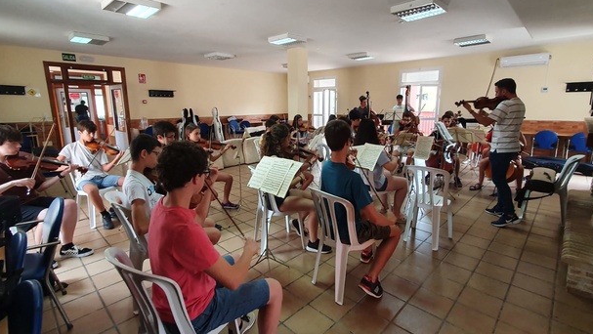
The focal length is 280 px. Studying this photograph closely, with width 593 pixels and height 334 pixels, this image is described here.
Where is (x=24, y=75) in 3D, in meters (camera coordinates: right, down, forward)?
(-5.78, -1.96, 5.94)

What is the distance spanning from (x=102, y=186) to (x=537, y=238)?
448 cm

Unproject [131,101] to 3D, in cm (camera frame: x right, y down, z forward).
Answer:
(-439, -177, 741)

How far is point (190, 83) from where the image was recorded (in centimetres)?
839

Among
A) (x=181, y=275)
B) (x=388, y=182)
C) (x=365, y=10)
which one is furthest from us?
(x=365, y=10)

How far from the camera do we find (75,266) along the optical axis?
93.2 inches

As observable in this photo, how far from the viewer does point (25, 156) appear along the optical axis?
2359mm

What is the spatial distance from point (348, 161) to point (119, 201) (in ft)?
5.40

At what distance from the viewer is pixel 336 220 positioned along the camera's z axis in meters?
1.81

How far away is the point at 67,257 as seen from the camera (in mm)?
2486

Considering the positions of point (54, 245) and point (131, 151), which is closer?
point (54, 245)

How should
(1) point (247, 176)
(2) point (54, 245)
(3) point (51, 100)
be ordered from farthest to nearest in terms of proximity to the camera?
(3) point (51, 100) > (1) point (247, 176) > (2) point (54, 245)

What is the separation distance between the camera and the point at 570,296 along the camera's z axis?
1.92 metres

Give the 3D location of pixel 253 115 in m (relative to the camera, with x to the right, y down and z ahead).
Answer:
(-1.59, -1.93, 10.32)

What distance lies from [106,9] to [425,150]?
406 centimetres

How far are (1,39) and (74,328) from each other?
249 inches

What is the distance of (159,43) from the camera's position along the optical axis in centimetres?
538

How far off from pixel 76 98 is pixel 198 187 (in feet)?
28.9

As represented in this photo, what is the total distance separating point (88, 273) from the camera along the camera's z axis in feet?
7.43

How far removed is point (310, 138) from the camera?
622 cm

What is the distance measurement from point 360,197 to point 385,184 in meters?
1.29

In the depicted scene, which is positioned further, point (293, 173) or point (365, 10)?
point (365, 10)

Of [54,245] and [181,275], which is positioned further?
[54,245]
